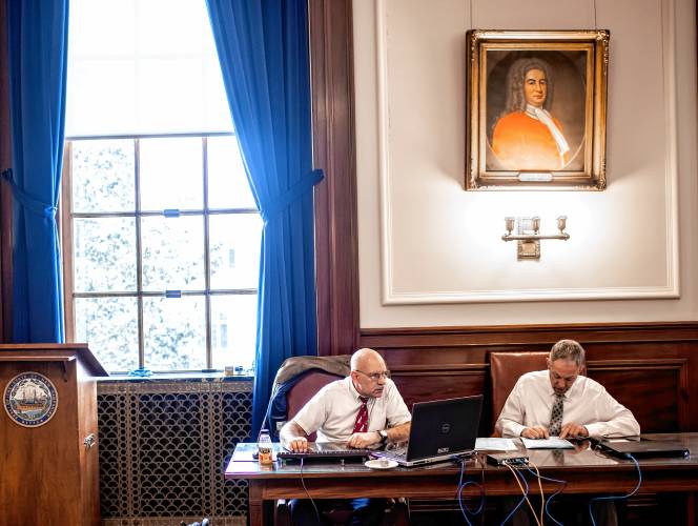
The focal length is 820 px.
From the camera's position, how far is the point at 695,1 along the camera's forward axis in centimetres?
509

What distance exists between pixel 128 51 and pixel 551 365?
332 cm

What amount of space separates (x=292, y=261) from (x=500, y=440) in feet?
5.78

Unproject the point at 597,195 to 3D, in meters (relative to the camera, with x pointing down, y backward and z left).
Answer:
(-0.42, -5.11, -1.54)

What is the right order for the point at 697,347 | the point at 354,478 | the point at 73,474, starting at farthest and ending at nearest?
the point at 697,347, the point at 73,474, the point at 354,478

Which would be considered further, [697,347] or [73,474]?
[697,347]

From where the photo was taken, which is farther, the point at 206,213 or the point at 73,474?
the point at 206,213

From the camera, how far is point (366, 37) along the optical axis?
198 inches

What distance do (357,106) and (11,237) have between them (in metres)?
2.27

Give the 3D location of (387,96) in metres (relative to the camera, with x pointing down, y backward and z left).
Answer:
(-1.02, -5.02, -0.23)

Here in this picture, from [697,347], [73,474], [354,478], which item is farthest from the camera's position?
[697,347]

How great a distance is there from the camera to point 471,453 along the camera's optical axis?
12.1 ft

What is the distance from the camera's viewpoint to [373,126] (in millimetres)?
5035

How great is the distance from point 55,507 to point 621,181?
3.77 metres

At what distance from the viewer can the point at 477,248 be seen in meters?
5.07

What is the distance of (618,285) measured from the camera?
5094 millimetres

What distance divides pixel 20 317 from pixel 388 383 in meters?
2.35

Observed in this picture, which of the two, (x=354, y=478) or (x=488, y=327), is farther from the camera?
(x=488, y=327)

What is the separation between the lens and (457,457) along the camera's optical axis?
3633mm

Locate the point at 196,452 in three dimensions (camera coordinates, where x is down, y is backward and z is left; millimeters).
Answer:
(1165, -5051, 939)

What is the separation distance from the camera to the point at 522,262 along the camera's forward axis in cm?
508

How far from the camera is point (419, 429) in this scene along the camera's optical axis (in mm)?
3465

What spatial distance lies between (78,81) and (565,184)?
3.18 meters
